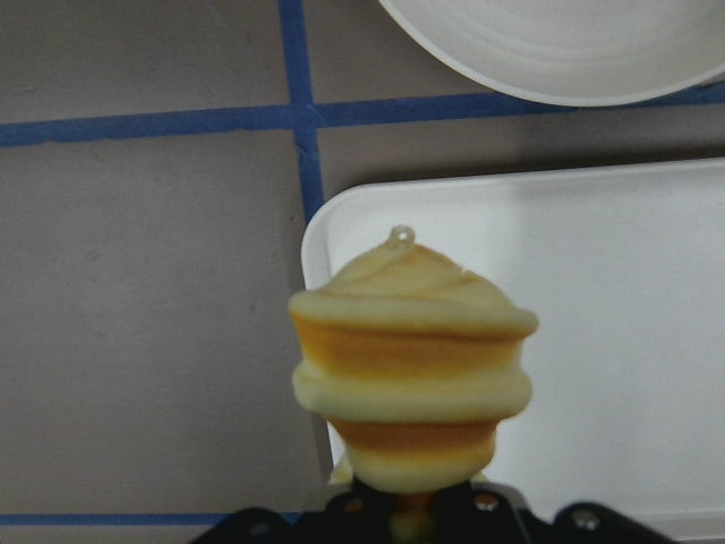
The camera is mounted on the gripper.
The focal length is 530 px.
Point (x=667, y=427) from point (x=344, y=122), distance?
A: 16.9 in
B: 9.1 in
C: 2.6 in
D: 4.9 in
B
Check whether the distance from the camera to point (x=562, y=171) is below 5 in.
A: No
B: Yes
A
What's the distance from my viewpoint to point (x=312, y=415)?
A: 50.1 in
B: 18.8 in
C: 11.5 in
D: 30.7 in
C
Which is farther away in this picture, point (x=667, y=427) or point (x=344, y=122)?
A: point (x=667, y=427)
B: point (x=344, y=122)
A
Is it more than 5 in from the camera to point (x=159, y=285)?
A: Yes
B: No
A
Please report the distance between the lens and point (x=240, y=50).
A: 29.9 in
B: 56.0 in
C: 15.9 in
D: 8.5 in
D
